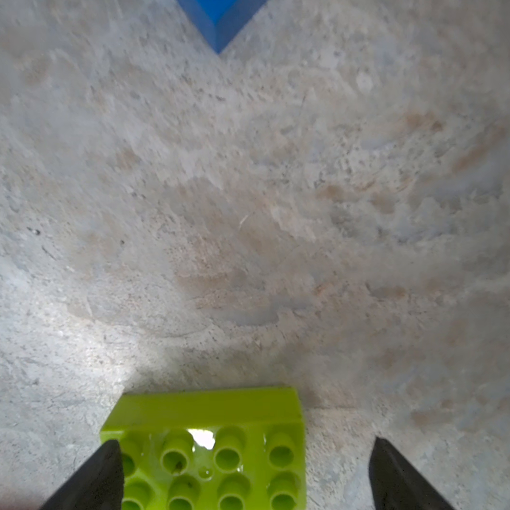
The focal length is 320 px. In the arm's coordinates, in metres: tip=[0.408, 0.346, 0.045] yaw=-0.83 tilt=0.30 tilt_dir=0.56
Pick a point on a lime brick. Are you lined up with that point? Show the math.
Lime brick: pixel (209, 462)
Spot straight below the gripper: (242, 436)
Gap right in the picture ~ -0.010 m
Gap up in the picture ~ -0.008 m
Picture right, in the arm's axes = (cos(yaw), sin(yaw)) = (cos(-0.83), sin(-0.83)) = (0.675, -0.738)
Picture up, in the arm's axes = (-sin(yaw), cos(yaw)) = (0.738, 0.675)
Move = gap right * picture right + gap up * picture up = -0.010 * (0.675, -0.738) + (-0.008) * (0.738, 0.675) = (-0.013, 0.002) m
New position = tip + move = (0.408, 0.346) + (-0.013, 0.002) = (0.395, 0.348) m
Distance to move = sqrt((-0.013)**2 + 0.002**2) = 0.013 m
Lined up (within 0.02 m)? 0.013 < 0.02, so yes
